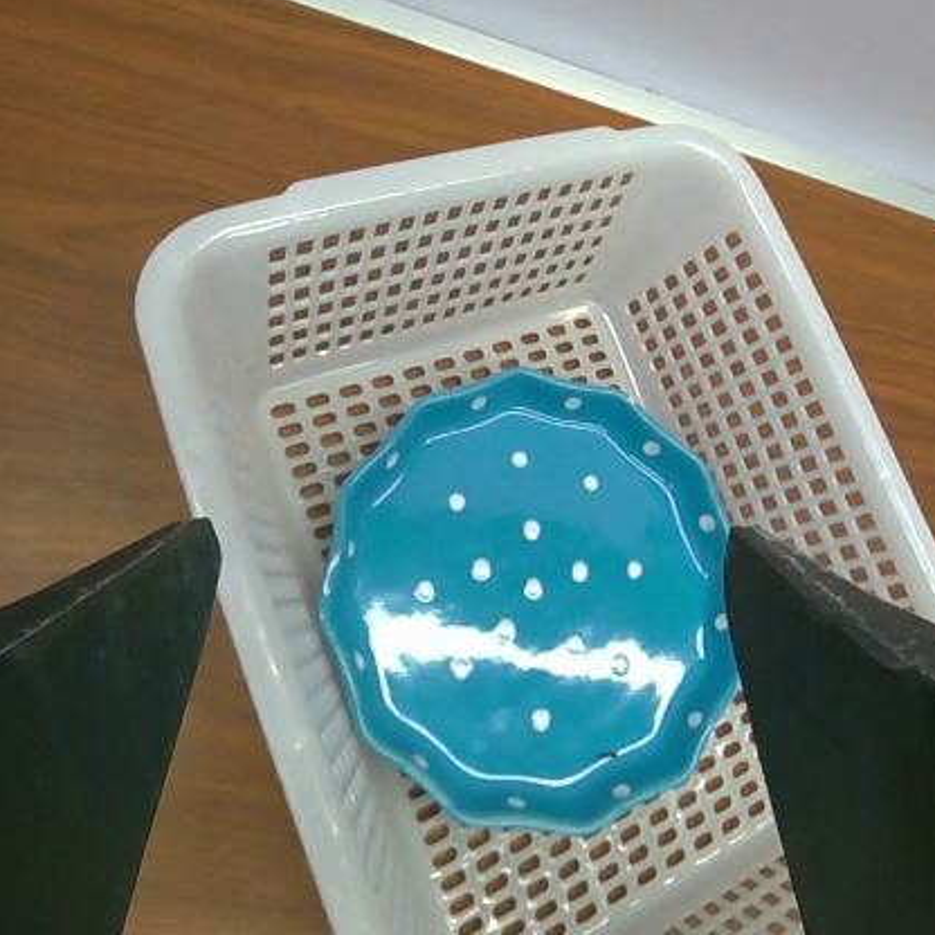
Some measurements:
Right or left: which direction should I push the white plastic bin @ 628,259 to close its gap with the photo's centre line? left
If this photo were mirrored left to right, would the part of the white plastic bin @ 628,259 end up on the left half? yes
